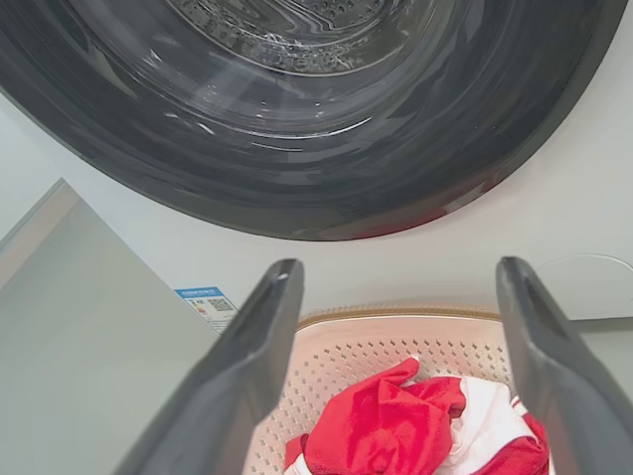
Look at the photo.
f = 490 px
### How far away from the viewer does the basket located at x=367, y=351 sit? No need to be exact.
~0.53 metres

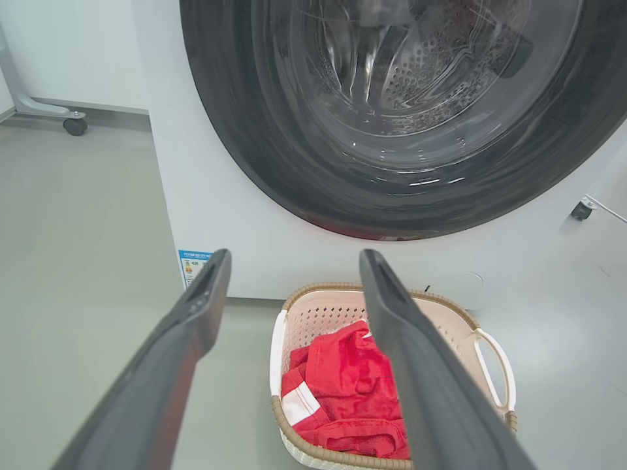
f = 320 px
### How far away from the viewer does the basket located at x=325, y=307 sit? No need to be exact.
~0.52 metres

